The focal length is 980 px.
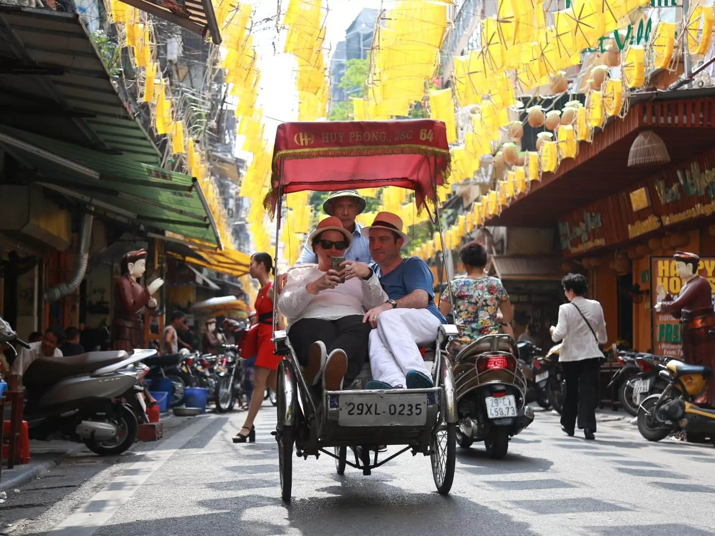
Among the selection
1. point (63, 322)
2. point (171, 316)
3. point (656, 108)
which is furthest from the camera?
point (171, 316)

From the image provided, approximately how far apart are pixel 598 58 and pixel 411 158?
26.5ft

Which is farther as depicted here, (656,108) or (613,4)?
(656,108)

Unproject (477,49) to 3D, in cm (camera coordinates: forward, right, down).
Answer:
(1157, 140, -256)

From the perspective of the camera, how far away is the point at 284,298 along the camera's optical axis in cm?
612

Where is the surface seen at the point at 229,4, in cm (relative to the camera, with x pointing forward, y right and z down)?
(996, -130, -267)

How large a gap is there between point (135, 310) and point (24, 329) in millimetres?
5769

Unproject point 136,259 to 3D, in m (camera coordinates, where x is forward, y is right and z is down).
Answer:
(10.79, -2.43, -0.10)

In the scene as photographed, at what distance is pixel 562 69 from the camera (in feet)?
38.4

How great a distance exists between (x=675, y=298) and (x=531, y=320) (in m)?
18.4

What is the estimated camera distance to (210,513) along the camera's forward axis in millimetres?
5447

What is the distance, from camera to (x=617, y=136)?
15753mm

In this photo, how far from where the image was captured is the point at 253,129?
1476 cm

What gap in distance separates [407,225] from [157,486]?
16178 mm

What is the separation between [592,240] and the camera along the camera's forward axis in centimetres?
2334

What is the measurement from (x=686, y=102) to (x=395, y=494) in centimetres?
1038

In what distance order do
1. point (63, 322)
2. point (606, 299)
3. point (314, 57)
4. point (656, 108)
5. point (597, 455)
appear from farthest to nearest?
point (606, 299)
point (63, 322)
point (656, 108)
point (314, 57)
point (597, 455)

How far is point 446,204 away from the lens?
38.6 meters

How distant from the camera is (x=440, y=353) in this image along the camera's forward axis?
229 inches

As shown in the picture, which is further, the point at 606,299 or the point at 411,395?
the point at 606,299

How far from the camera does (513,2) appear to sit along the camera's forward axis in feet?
31.9

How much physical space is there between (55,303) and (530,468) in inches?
480

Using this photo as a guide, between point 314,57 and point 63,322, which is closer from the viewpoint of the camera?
point 314,57
